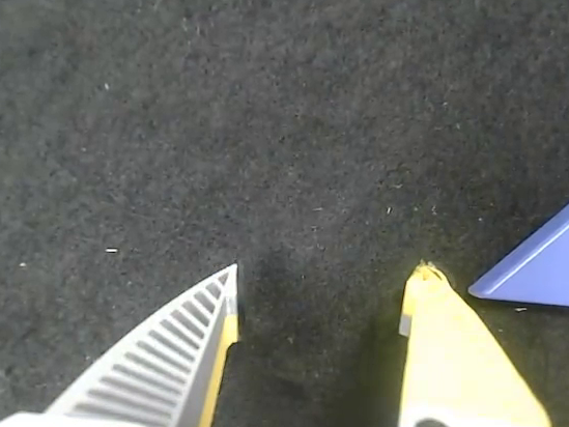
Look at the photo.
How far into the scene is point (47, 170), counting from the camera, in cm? Roughly 12.8 centimetres from the viewpoint.
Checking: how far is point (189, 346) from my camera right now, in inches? I'd say 3.8 inches.
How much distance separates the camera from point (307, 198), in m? Approximately 0.137 metres.
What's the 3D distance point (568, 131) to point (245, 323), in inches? 4.3 inches
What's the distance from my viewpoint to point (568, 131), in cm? Estimated at 14.2 centimetres.
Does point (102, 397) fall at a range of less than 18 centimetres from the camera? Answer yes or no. yes
